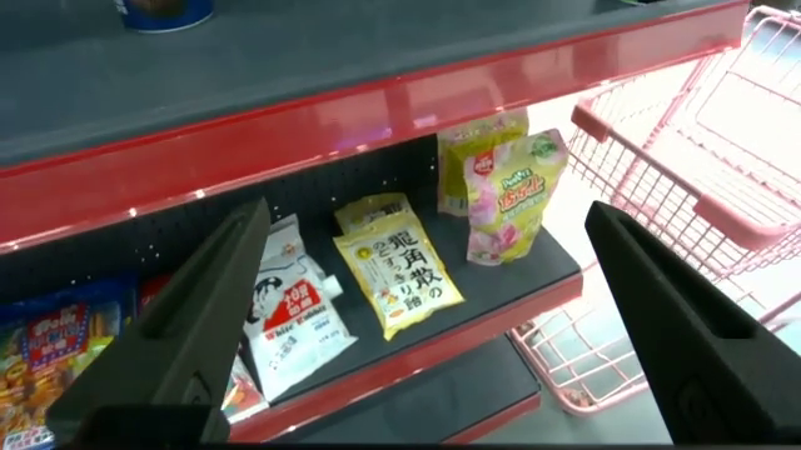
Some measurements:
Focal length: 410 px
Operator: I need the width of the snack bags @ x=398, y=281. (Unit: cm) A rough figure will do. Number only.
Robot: 13
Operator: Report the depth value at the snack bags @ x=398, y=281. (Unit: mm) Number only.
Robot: 612
